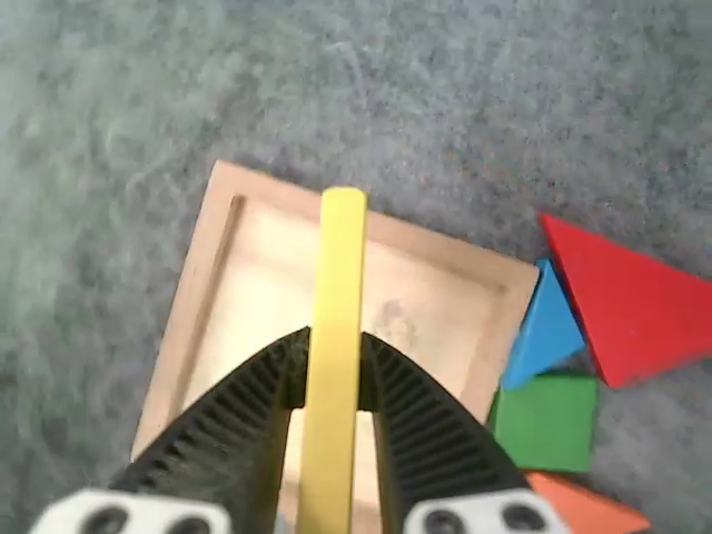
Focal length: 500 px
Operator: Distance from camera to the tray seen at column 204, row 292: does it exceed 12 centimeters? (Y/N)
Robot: Y
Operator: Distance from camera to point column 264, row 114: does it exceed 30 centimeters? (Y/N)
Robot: N
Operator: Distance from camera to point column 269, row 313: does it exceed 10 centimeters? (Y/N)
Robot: Y
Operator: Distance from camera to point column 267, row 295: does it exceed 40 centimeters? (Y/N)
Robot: N
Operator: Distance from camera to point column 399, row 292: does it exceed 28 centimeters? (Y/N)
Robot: N
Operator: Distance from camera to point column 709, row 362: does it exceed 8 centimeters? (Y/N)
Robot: Y
